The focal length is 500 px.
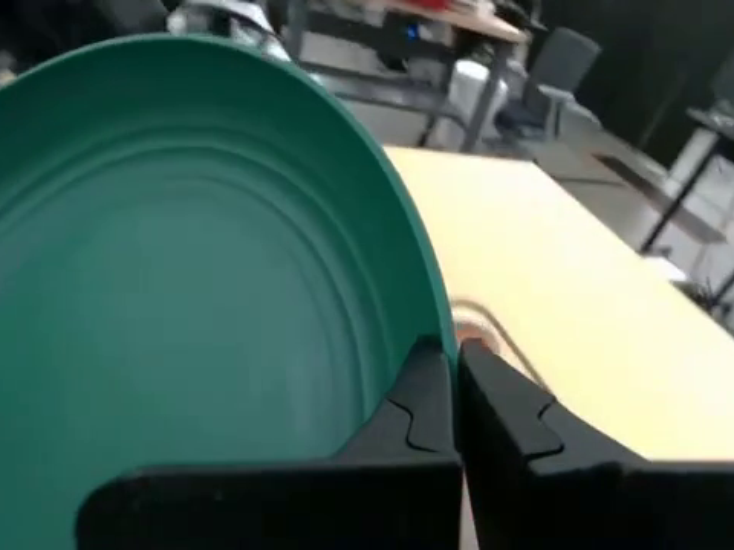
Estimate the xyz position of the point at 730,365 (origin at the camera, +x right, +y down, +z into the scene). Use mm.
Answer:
(753, 189, 951)

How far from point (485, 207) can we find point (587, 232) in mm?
311

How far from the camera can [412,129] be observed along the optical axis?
11.135ft

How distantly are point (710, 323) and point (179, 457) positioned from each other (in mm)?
1260

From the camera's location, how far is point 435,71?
346.1cm

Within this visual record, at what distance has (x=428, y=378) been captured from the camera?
0.081 meters

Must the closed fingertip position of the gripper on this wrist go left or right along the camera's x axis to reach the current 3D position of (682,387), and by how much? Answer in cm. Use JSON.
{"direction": "right", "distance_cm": 55.8}

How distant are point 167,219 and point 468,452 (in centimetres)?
12.4

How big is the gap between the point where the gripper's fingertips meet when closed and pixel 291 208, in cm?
7.5

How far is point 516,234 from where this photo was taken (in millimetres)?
1179

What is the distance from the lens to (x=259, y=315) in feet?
0.500

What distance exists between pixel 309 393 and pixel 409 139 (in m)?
3.265

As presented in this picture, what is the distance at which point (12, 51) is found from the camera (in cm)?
37.4

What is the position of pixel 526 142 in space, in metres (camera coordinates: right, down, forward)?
(1.209, -0.997, 3.637)

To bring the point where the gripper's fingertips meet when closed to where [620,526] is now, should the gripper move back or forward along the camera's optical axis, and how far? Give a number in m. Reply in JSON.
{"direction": "back", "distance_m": 0.069}

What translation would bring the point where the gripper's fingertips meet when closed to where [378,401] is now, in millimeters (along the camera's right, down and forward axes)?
(-18, 14, 22)

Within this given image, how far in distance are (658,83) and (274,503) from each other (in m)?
5.406

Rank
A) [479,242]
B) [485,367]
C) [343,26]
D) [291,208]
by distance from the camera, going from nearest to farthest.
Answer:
[485,367]
[291,208]
[479,242]
[343,26]

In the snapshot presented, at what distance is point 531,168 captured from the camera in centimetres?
160.4

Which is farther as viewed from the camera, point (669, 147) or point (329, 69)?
point (669, 147)

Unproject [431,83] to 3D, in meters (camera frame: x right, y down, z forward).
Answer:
(0.472, -1.375, 3.522)

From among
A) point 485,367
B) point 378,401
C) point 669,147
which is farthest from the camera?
point 669,147

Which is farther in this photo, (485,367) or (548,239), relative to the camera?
(548,239)

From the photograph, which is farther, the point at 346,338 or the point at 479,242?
the point at 479,242

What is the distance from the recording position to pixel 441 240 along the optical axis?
1052 millimetres

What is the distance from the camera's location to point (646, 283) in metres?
1.152

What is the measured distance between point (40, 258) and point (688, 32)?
5336 mm
